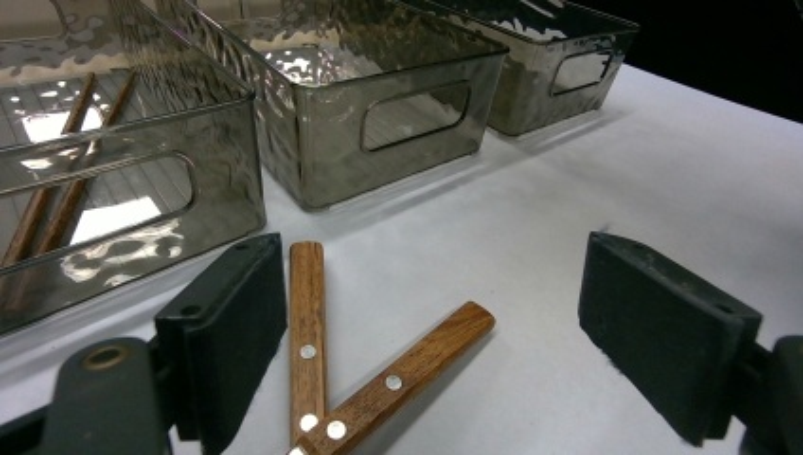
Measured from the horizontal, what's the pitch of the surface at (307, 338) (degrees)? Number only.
3
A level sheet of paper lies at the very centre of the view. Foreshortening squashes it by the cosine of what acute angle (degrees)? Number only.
49
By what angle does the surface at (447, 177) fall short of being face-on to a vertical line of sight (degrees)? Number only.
0
